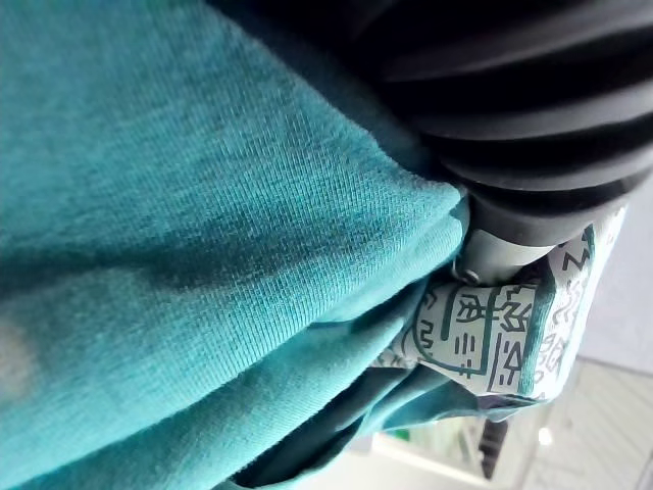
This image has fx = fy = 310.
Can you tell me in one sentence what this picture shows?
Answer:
A close-up of teal knit fabric bunched up beside a black ribbed object, with a white patterned piece of fabric and a blurry, bright background behind.
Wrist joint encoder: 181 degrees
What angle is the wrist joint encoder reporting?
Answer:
181 degrees
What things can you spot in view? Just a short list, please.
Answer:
Teal fabric, black ribbed object, white patterned fabric
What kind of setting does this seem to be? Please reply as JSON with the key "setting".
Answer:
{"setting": "a brightly lit indoor space, blurred in the background"}
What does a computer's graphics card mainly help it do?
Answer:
Render images and video
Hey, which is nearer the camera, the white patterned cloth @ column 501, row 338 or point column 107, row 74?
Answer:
Point column 107, row 74 is nearer the lens.
